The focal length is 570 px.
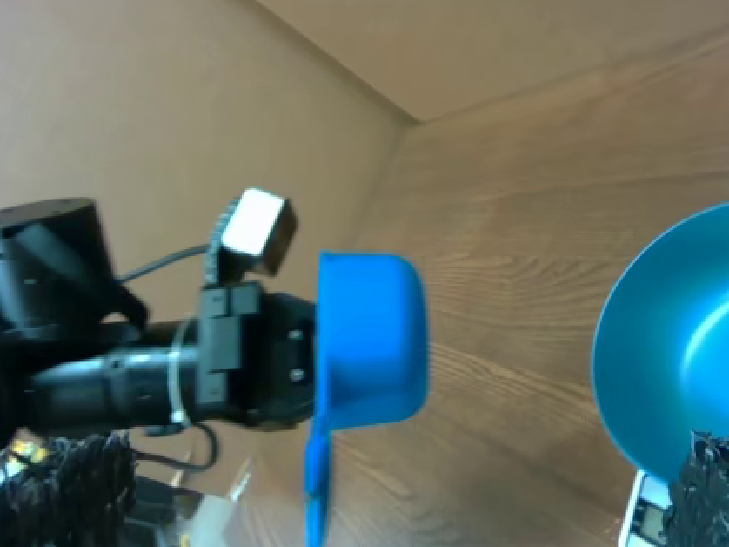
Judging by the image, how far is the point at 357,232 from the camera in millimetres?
1053

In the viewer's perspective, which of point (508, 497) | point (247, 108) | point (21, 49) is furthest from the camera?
point (247, 108)

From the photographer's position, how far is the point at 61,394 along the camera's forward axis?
11.79 inches

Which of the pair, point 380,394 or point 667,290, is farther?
point 667,290

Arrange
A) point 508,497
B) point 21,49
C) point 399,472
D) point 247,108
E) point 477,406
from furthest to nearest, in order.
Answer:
point 247,108 > point 21,49 > point 399,472 > point 477,406 > point 508,497

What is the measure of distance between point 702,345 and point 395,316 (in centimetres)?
23.3

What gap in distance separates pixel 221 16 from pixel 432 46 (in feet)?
1.164

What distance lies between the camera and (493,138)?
785 millimetres

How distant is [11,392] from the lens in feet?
0.983

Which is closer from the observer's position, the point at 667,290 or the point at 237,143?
the point at 667,290

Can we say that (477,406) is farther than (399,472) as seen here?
No

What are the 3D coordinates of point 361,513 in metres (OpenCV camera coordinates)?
(-0.002, 0.280, 0.668)

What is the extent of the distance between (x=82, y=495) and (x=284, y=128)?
93.3 centimetres

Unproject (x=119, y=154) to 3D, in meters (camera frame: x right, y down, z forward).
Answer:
(-0.366, -0.179, 0.873)

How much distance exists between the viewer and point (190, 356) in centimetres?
29.4

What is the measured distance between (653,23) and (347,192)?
2.003 feet

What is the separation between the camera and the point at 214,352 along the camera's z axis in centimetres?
27.2

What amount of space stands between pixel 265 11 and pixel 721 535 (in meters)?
0.981

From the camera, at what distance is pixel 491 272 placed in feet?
2.152

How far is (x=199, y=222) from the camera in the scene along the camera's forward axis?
0.933 metres

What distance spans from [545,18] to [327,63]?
460mm

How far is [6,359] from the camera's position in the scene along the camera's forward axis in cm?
29.7

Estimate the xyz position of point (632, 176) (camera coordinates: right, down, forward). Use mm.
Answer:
(261, -94, 527)
